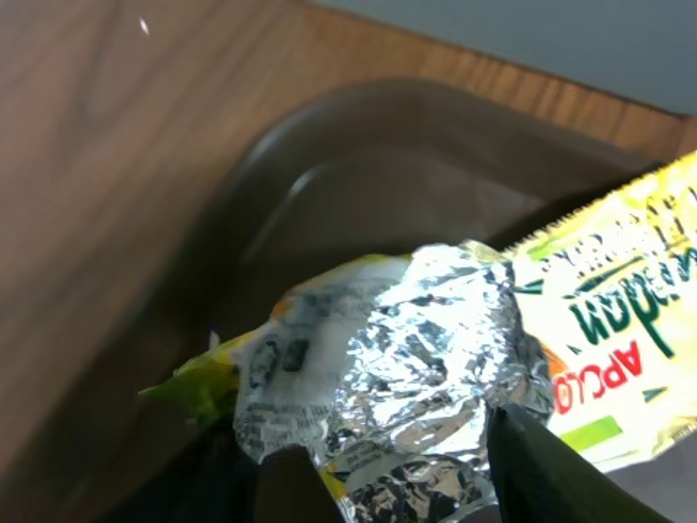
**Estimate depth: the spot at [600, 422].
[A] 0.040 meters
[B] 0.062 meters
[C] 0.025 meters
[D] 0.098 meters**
[D]

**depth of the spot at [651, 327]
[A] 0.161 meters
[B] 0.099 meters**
[B]

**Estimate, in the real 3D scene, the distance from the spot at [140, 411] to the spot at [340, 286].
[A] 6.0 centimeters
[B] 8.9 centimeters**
[B]

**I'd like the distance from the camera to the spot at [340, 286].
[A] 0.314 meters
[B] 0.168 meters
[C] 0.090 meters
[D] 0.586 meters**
[C]

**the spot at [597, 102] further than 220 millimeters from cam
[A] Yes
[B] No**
[B]

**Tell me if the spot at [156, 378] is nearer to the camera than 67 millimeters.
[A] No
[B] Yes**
[A]

